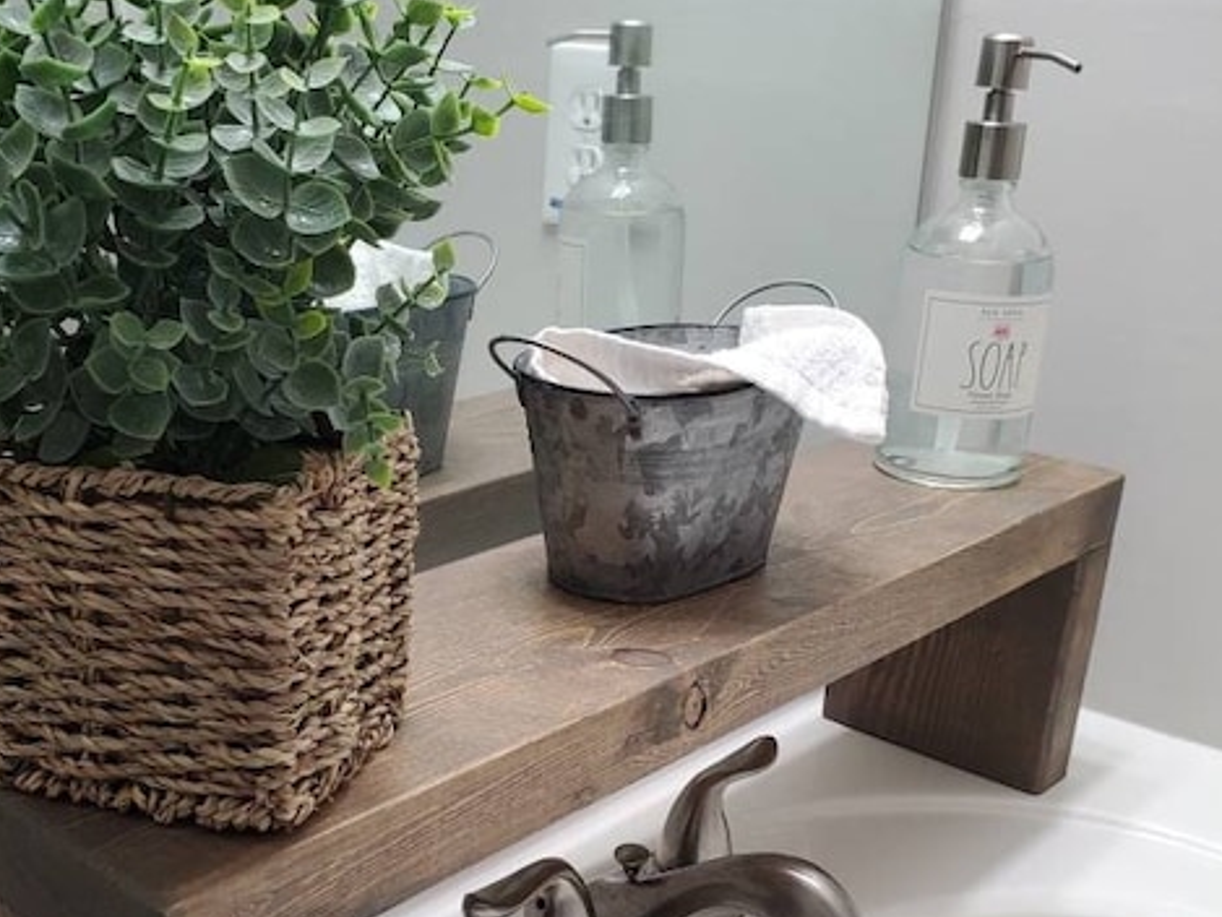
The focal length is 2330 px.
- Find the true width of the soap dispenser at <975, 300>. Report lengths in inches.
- Looks like 2.8 inches.
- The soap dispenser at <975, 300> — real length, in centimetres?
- Best guess, 22.0 centimetres.
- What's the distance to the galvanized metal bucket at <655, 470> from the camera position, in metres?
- That's 0.933 metres.
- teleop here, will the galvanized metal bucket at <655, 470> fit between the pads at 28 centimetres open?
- Yep
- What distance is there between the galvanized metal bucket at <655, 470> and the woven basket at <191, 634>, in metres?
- It comes to 0.249 metres.
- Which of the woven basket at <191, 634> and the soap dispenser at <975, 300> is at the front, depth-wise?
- Closer: the woven basket
